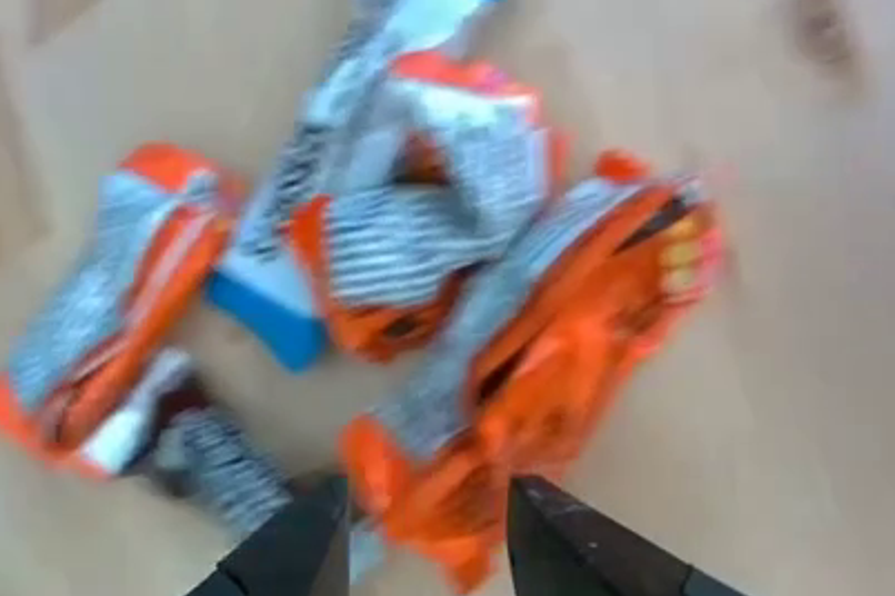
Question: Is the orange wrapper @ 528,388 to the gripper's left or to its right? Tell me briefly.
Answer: My answer: right.

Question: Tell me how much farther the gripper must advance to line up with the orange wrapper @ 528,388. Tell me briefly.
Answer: Approximately 0.018 metres.

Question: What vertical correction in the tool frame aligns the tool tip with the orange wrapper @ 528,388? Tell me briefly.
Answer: Just 0.014 metres up.

